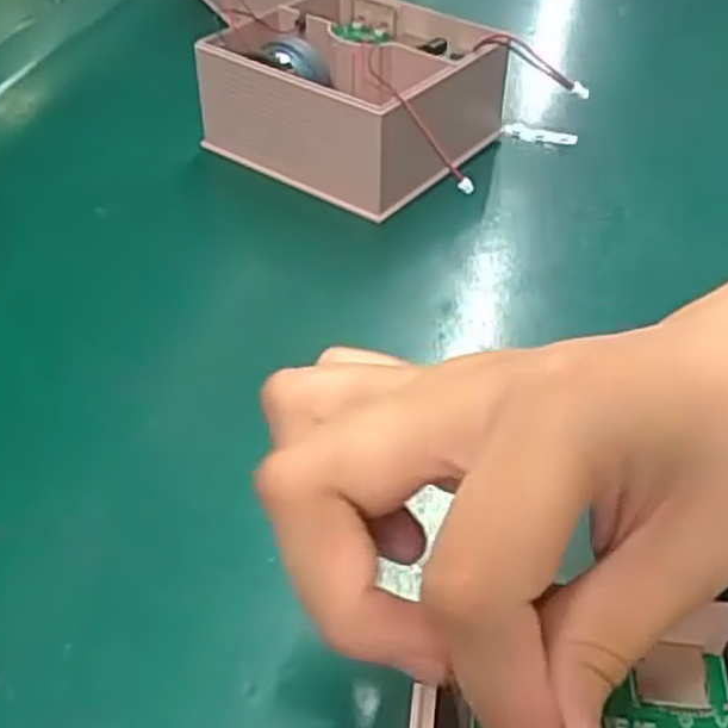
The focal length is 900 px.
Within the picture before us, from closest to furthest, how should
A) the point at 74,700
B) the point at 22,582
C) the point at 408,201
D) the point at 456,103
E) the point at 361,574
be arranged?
the point at 361,574 → the point at 74,700 → the point at 22,582 → the point at 408,201 → the point at 456,103

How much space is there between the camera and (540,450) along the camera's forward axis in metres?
0.148

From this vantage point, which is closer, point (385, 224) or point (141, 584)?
point (141, 584)

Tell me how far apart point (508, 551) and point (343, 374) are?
53 millimetres

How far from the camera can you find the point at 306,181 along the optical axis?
38.4cm

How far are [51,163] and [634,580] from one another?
1.111 feet

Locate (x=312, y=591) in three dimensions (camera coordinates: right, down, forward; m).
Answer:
(-0.008, 0.038, 0.154)

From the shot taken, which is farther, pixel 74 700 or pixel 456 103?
pixel 456 103

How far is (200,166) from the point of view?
406mm

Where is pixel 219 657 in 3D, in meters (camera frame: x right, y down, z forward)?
(-0.034, 0.071, 0.224)

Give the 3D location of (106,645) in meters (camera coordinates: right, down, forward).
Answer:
(-0.062, 0.068, 0.226)

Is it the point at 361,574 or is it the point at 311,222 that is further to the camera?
the point at 311,222

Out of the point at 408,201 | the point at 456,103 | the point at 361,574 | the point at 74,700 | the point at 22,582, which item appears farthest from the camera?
the point at 456,103

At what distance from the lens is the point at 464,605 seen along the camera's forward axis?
13.7cm

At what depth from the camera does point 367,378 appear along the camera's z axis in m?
0.178

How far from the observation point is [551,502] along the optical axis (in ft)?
0.471

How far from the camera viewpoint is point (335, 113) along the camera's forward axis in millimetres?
353

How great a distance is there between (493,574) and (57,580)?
14.5cm

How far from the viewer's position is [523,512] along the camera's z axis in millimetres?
143

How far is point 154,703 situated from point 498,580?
0.112 m

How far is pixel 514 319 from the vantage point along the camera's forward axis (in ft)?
1.059

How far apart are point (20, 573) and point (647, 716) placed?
0.159m

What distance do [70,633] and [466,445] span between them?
0.124m
